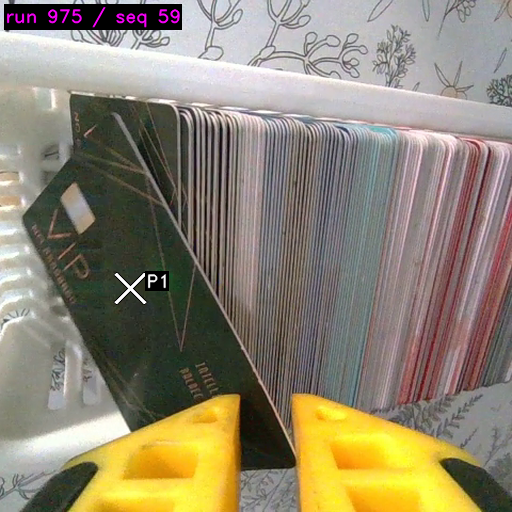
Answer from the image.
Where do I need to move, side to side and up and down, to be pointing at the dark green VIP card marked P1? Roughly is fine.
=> left 3 cm, up 3 cm
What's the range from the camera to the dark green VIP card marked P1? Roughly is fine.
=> 8 cm
